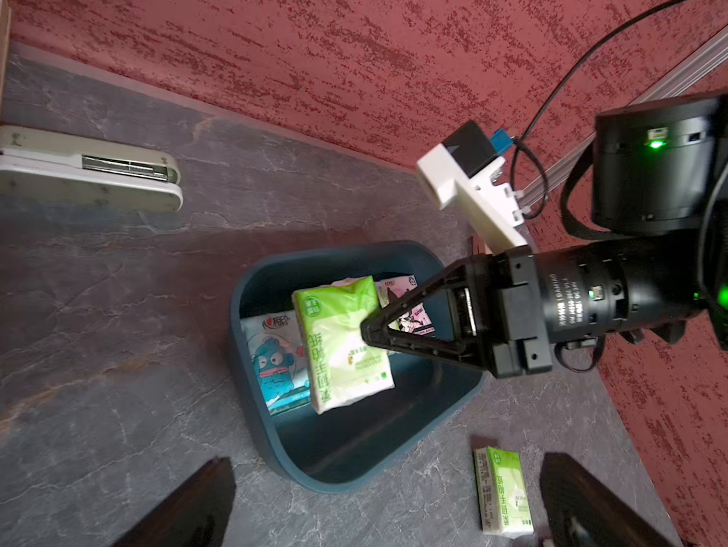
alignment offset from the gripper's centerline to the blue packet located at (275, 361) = left by 85 mm, down by 69 mm
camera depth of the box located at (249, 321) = 248 mm
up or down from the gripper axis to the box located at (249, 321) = down
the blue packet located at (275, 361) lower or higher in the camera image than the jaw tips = higher
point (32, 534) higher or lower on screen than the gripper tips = lower
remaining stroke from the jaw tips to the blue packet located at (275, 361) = 132 mm
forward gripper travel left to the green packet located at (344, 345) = 137 mm
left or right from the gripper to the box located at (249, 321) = left
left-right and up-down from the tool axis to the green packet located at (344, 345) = left by 33 mm, down by 59 mm
